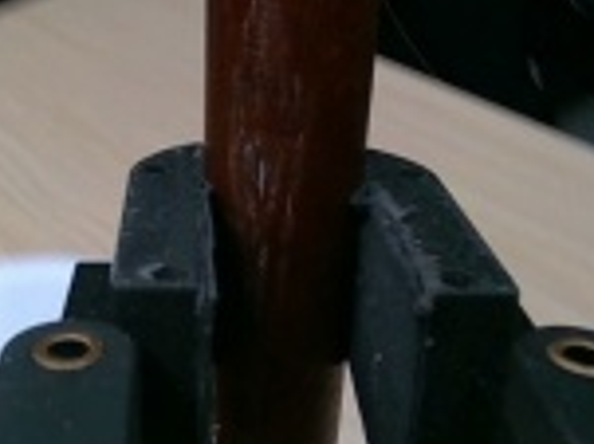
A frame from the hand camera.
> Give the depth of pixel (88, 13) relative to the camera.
Around 62.5 cm.
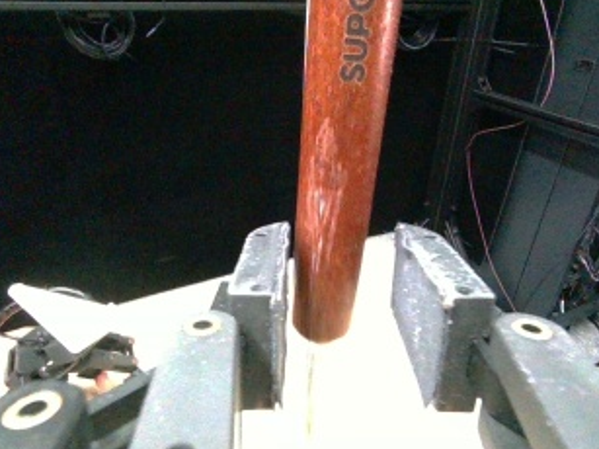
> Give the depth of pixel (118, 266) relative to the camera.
Around 95.0 cm.
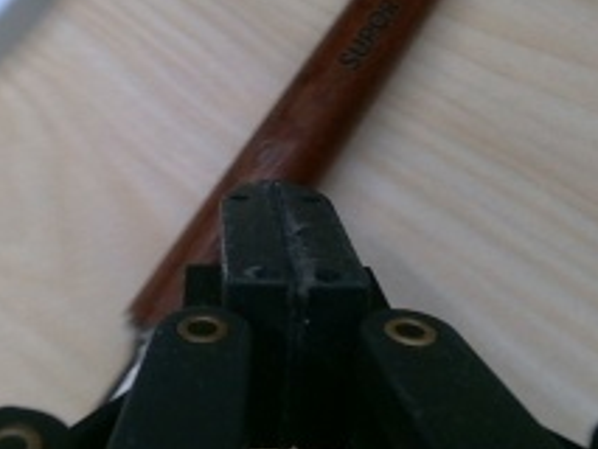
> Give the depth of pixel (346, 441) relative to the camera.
Around 8.0 cm.
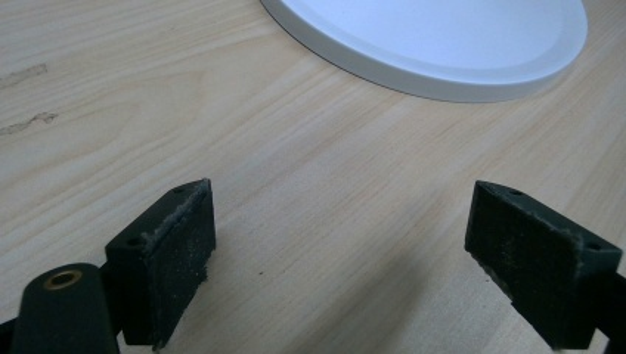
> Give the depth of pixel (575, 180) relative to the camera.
Around 14.6 cm.
